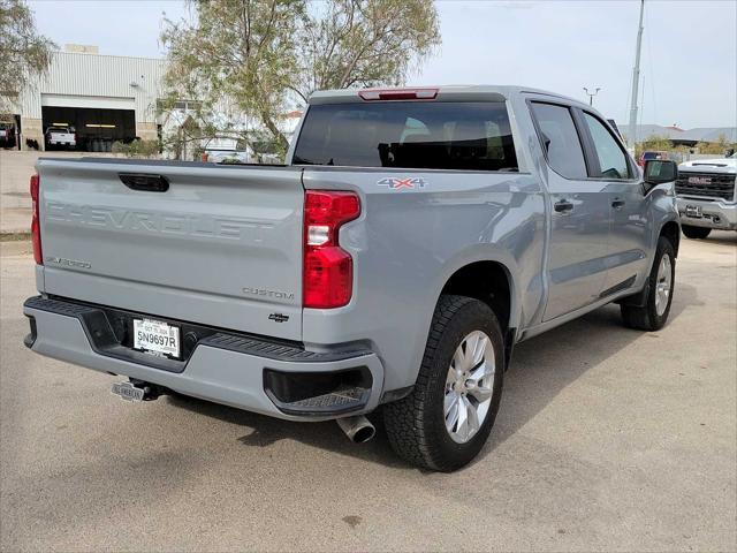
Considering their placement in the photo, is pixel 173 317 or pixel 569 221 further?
pixel 569 221

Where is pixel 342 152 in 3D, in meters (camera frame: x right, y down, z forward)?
(-0.18, -0.84, 4.79)

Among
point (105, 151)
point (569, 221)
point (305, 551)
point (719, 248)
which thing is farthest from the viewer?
point (105, 151)

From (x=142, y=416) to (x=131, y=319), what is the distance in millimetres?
1166

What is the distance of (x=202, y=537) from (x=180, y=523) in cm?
16

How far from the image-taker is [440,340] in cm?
329

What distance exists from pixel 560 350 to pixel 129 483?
147 inches

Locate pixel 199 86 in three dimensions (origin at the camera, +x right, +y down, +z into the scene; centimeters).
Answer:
(-339, -381, 1423)

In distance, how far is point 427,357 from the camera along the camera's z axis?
327cm

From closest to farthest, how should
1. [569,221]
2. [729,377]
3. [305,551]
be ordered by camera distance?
[305,551], [569,221], [729,377]

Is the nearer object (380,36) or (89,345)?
(89,345)

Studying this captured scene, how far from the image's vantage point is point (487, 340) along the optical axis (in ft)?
12.1

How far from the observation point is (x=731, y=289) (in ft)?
29.5

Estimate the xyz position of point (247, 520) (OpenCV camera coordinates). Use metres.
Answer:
(-0.53, 1.06, 3.09)

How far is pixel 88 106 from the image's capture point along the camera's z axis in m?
56.4

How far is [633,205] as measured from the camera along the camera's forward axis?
5520mm

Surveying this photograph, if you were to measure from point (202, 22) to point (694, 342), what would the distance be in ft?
38.8

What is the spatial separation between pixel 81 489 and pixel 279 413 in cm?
121

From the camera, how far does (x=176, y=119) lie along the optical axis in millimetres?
14297

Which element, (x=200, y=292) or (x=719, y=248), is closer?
(x=200, y=292)

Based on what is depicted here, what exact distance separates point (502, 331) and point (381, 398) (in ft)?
4.21

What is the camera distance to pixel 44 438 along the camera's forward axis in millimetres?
3877

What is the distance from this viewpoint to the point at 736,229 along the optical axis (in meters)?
13.3
